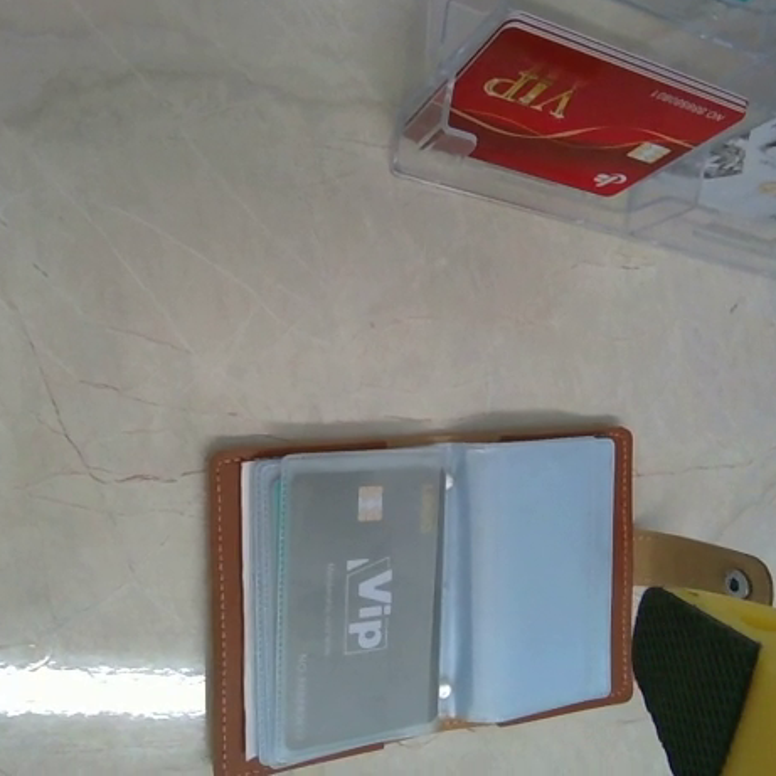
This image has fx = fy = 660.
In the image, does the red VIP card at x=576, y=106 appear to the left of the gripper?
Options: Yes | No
No
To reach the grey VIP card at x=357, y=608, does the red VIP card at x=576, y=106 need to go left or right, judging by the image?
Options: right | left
left
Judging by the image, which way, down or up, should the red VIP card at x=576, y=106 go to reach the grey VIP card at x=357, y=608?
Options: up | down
down
